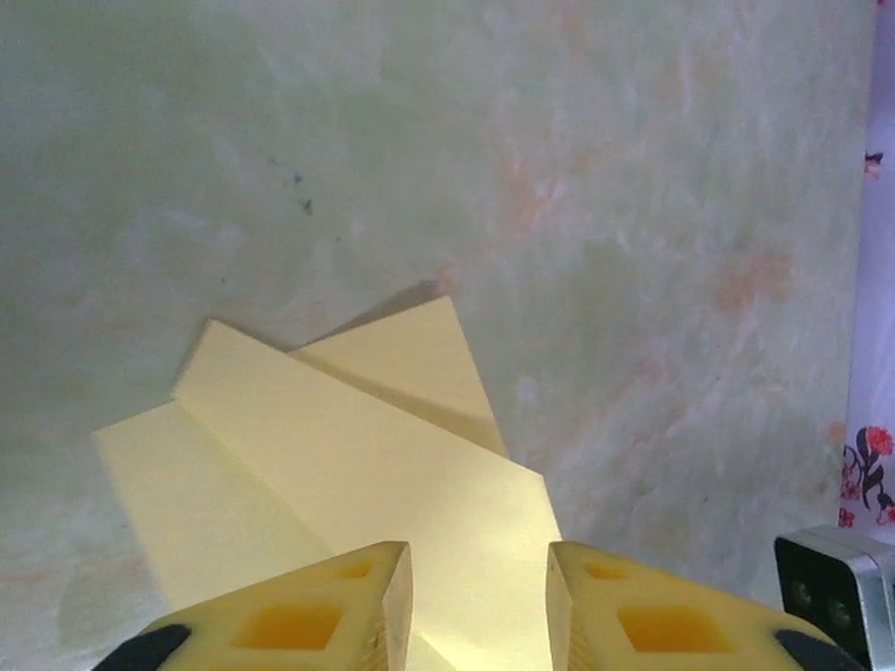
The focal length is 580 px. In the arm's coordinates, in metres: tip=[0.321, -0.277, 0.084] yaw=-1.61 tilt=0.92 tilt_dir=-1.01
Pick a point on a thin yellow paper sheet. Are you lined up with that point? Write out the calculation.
Thin yellow paper sheet: at (364, 471)
Where the gripper would land if lowered straight down: (273, 463)
Gap right in the image ≈ 0.022 m
Gap up in the image ≈ -0.004 m
Image right, in the arm's axes = (cos(yaw), sin(yaw)) = (cos(-1.61), sin(-1.61)) = (-0.039, -0.999)
Image up, in the arm's axes = (-sin(yaw), cos(yaw)) = (0.999, -0.039)
Move = gap right × image right + gap up × image up = 0.022 × (-0.039, -0.999) + (-0.004) × (0.999, -0.039) = (-0.005, -0.022) m
New position = tip + move = (0.321, -0.277) + (-0.005, -0.022) = (0.316, -0.299) m
Distance to move = √((-0.005)² + (-0.022)²) = 0.023 m
Lined up (within 0.02 m)? 0.023 ≥ 0.02, so no
